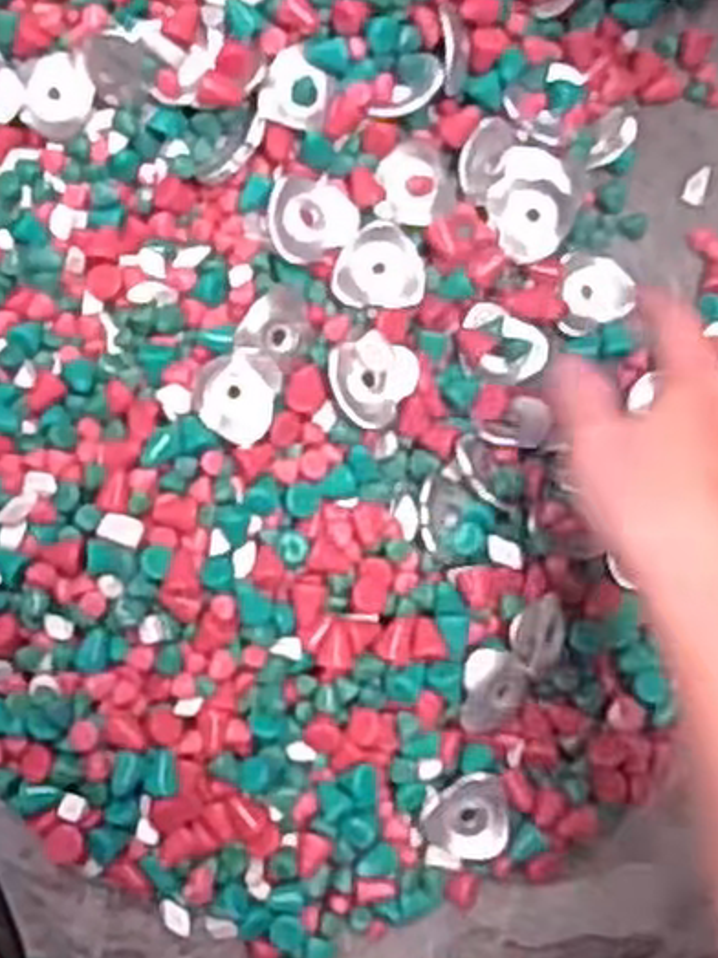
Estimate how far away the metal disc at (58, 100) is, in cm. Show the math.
Opposite edges: (58, 51), (58, 139)
Physical span ≈ 3.6 cm
Span in pixels = 139 - 51 = 88 px
Focal length ≈ 1330 px
Distance from the camera = focal length · physical span / span in pixels = 1330 · 3.6 / 88 = 54.4 cm
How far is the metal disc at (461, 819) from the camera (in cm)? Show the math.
Opposite edges: (467, 775), (467, 866)
Physical span ≈ 3.6 cm
Span in pixels = 866 - 775 = 91 px
Distance from the camera = focal length · physical span / span in pixels = 1330 · 3.6 / 91 = 52.6 cm
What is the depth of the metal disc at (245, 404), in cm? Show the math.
Opposite edges: (240, 347), (239, 448)
Physical span ≈ 4.0 cm
Span in pixels = √((240 - 239)² + (448 - 347)²) = 101 px
Distance from the camera = focal length · physical span / span in pixels = 1330 · 4.0 / 101 = 52.7 cm
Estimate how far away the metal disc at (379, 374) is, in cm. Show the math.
Opposite edges: (373, 330), (373, 430)
Physical span ≈ 4.0 cm
Span in pixels = 430 - 330 = 100 px
Distance from the camera = focal length · physical span / span in pixels = 1330 · 4.0 / 100 = 53.2 cm
